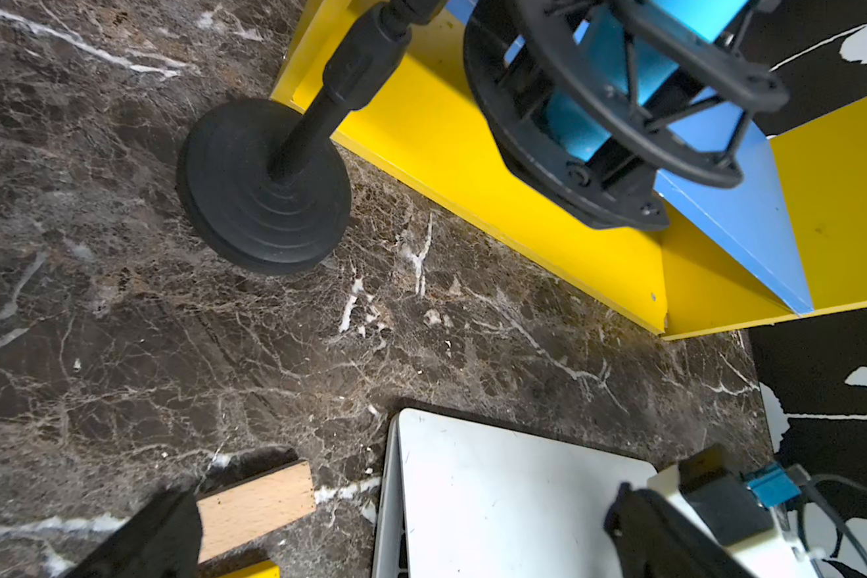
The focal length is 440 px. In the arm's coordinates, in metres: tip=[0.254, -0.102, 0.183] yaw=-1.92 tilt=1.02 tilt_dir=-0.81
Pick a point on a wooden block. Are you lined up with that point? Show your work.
Wooden block: at (256, 507)
Where the gripper would land if lowered vertically: (208, 481)
Offset right in the picture ≈ 0.021 m
Offset up in the picture ≈ -0.010 m
Picture right, in the arm's axes = (cos(yaw), sin(yaw)) = (cos(-1.92), sin(-1.92)) = (-0.342, -0.940)
Picture up, in the arm's axes = (-sin(yaw), cos(yaw)) = (0.940, -0.342)
Move = offset right × picture right + offset up × picture up = 0.021 × (-0.342, -0.940) + (-0.010) × (0.940, -0.342) = (-0.017, -0.016) m
Goal = tip + move = (0.254, -0.102) + (-0.017, -0.016) = (0.237, -0.118) m
Length of the move = √((-0.017)² + (-0.016)²) = 0.023 m
Lined up (within 0.02 m)? 0.023 ≥ 0.02, so no
